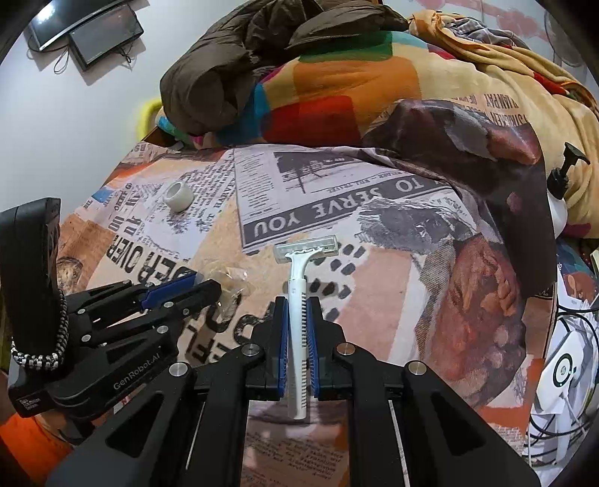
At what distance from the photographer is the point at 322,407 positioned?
0.12 meters

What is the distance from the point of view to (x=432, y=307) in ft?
0.44

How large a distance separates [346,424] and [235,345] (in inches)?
3.89

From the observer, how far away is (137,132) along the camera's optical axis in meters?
0.96

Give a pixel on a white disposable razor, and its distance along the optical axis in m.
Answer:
[298, 270], 0.132 m

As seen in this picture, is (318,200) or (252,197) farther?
(252,197)

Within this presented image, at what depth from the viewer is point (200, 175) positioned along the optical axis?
30.1cm

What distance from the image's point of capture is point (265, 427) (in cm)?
12.1

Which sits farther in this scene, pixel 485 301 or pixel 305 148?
pixel 305 148

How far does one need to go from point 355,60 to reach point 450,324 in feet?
1.18

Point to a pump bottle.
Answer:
(560, 187)

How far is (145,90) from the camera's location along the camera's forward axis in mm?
889

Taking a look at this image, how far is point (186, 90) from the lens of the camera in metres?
0.25

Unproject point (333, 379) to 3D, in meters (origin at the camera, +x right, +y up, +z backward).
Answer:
(0.013, -0.044, -0.067)

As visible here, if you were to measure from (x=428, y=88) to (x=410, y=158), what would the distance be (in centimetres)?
10.2

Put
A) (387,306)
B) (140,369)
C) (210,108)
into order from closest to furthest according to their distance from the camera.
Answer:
(140,369)
(387,306)
(210,108)

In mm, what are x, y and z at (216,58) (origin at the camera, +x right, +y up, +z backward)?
(-109, 271, -234)

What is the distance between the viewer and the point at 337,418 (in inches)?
4.49

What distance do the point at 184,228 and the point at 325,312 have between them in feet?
0.62
